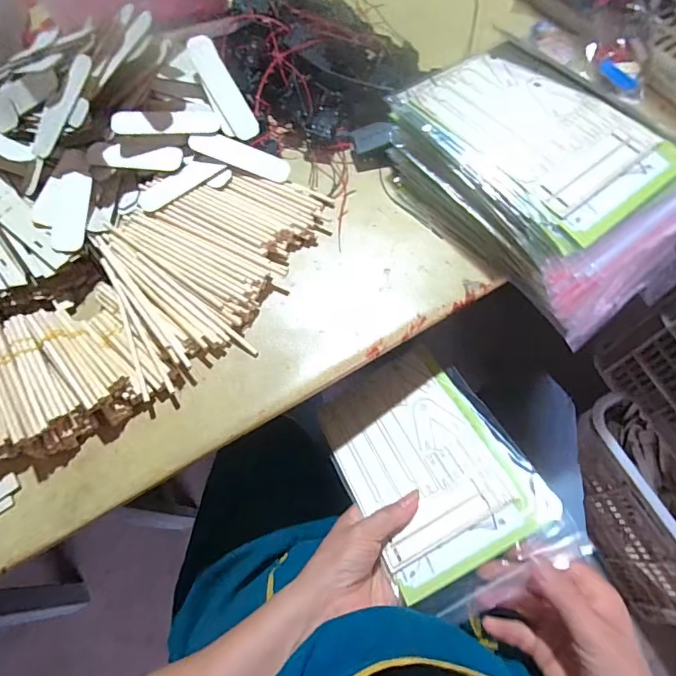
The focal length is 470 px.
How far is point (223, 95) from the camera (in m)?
0.49
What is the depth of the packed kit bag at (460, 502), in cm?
44.4
